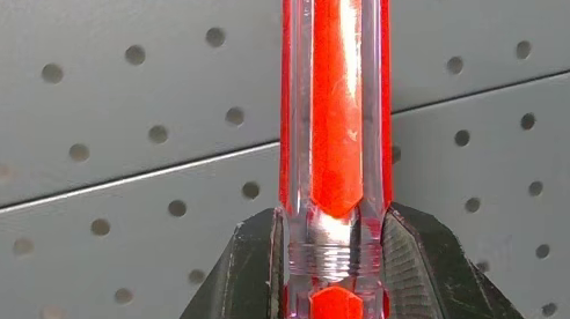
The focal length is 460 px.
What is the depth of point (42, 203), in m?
0.155
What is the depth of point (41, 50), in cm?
14.6
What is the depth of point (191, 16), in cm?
15.0
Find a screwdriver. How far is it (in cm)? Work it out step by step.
Pixel: (334, 145)
Edges: (280, 183), (391, 183)
Span in the image = 391 - 280 = 111 px
Actual span ~ 2.4 cm
Depth = focal length * actual span / span in the image = 460 * 2.4 / 111 = 9.9 cm
